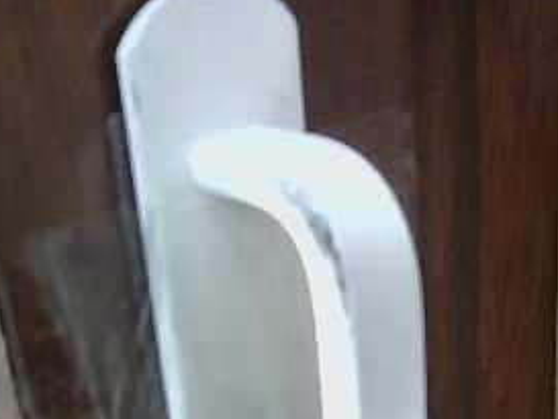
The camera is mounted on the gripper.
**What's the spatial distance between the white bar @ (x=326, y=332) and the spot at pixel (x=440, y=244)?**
4.9 in

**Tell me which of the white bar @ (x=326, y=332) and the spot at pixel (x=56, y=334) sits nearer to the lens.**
the white bar @ (x=326, y=332)

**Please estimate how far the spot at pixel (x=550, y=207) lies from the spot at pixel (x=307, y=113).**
3.8 in

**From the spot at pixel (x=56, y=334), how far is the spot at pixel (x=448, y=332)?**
4.8 in

